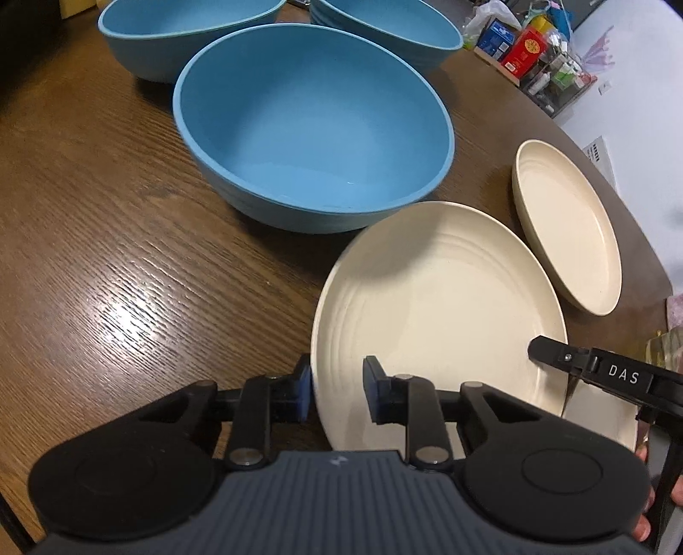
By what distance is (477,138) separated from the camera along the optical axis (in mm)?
283

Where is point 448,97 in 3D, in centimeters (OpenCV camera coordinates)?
(11.4, -20.3, 29.1)

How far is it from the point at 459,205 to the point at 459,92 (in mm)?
207

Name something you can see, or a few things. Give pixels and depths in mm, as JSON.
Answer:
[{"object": "blue bowl", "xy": [311, 127], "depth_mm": 205}, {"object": "wooden table", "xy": [106, 255], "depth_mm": 154}, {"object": "cream plate", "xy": [439, 299], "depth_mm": 199}]

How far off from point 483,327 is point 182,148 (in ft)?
0.79

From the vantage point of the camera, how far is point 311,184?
19.8 centimetres

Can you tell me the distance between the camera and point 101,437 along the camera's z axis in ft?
0.17

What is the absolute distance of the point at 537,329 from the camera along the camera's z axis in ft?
0.69

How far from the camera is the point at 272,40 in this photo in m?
0.16

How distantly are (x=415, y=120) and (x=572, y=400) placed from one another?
27.2cm

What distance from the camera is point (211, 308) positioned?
16.7cm

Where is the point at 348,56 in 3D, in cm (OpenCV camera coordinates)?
(0.4, -15.5, 17.8)

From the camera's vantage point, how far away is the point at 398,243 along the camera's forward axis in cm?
19.4

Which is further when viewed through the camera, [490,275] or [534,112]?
[534,112]

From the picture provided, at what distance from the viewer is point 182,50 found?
145mm

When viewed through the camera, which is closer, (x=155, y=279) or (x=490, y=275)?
(x=155, y=279)

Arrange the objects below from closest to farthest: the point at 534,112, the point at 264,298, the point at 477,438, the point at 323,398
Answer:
the point at 477,438, the point at 323,398, the point at 264,298, the point at 534,112

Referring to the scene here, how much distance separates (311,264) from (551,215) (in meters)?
0.26
